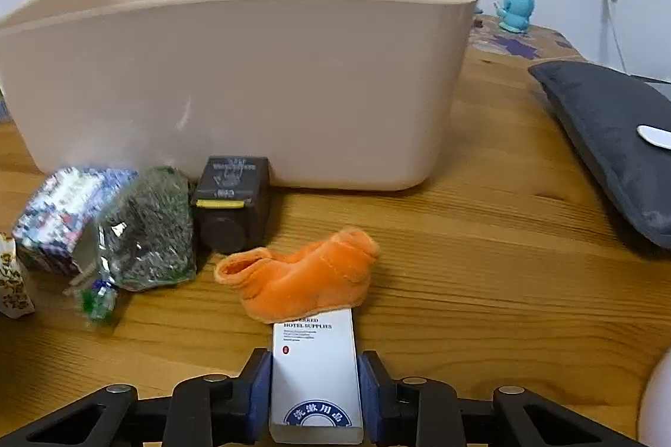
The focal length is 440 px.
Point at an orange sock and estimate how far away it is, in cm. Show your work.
Pixel: (327, 275)
Edges: (238, 292), (373, 262)
Span in the image = √((373 − 238)² + (292 − 262)²) = 138 px
Actual span ≈ 5.2 cm
Depth = focal length × actual span / span in the image = 440 × 5.2 / 138 = 16.6 cm
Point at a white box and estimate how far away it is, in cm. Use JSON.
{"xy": [314, 392], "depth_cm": 13.4}
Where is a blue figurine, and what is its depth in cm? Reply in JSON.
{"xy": [514, 13], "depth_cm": 50.0}
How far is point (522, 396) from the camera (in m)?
0.087
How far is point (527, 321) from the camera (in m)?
0.196
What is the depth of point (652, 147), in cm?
22.6
